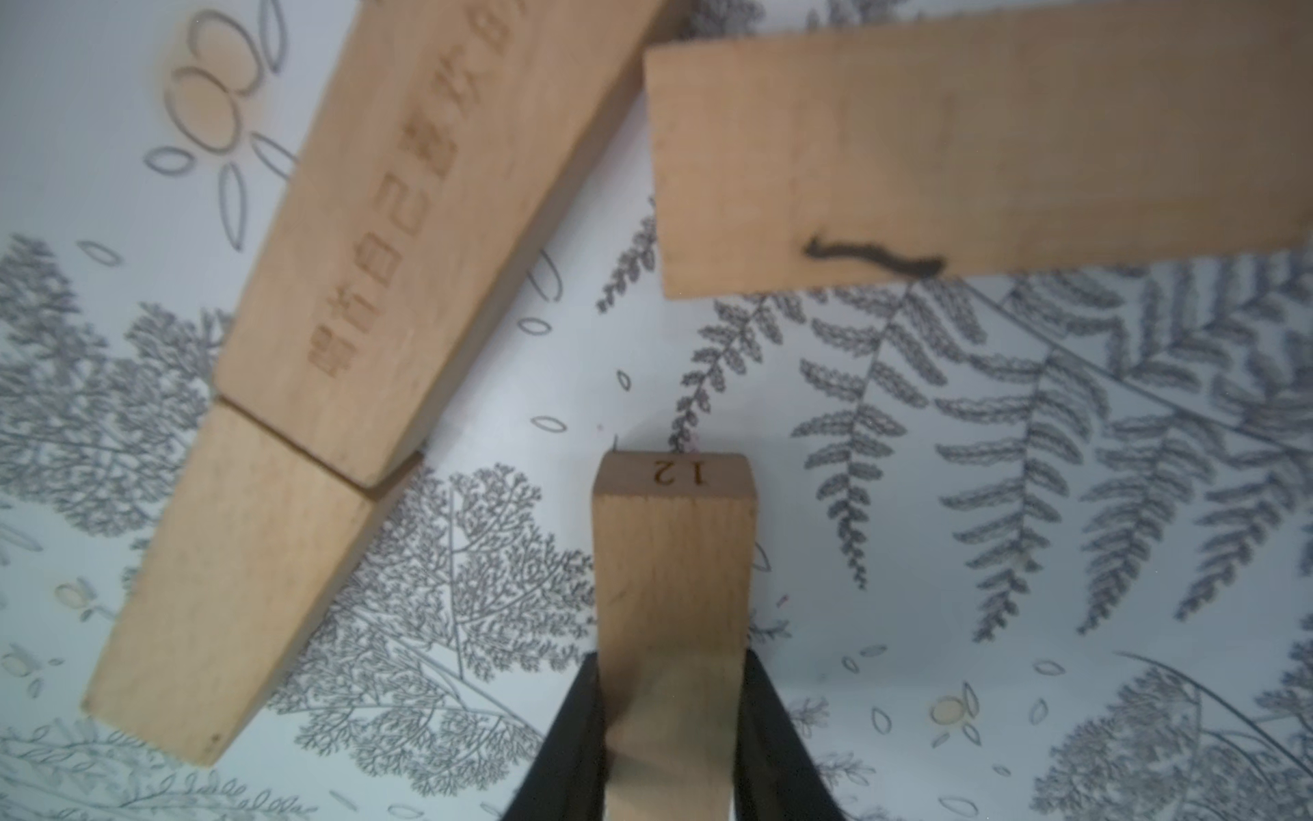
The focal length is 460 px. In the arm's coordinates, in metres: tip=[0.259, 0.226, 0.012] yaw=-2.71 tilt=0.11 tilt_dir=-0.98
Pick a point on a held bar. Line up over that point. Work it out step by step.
Held bar: pixel (672, 568)
Going straight down, the gripper lands at: (665, 675)
Offset right in the image ≈ 0.002 m
Offset up in the image ≈ 0.035 m
Image right, in the arm's axes = (cos(yaw), sin(yaw)) = (cos(-2.71), sin(-2.71)) = (-0.908, -0.418)
Image up, in the arm's axes = (-sin(yaw), cos(yaw)) = (0.418, -0.908)
Move = offset right * image right + offset up * image up = 0.002 * (-0.908, -0.418) + 0.035 * (0.418, -0.908) = (0.013, -0.033) m
Target = tip + move = (0.259, 0.226) + (0.013, -0.033) = (0.272, 0.193) m
Length of the move = sqrt(0.013^2 + (-0.033)^2) = 0.035 m
Lined up already (within 0.02 m)? 0.035 >= 0.02, so no
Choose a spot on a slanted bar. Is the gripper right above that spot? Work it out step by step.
Slanted bar: pixel (411, 219)
Going straight down, the gripper lands at: (665, 675)
Offset right in the image ≈ -0.029 m
Offset up in the image ≈ 0.082 m
Image right, in the arm's axes = (cos(yaw), sin(yaw)) = (cos(-2.71), sin(-2.71)) = (-0.908, -0.418)
Image up, in the arm's axes = (-sin(yaw), cos(yaw)) = (0.418, -0.908)
Move = offset right * image right + offset up * image up = -0.029 * (-0.908, -0.418) + 0.082 * (0.418, -0.908) = (0.061, -0.062) m
Target = tip + move = (0.259, 0.226) + (0.061, -0.062) = (0.320, 0.164) m
Length of the move = sqrt(0.061^2 + (-0.062)^2) = 0.087 m
Lined up (within 0.02 m)? 0.087 >= 0.02, so no
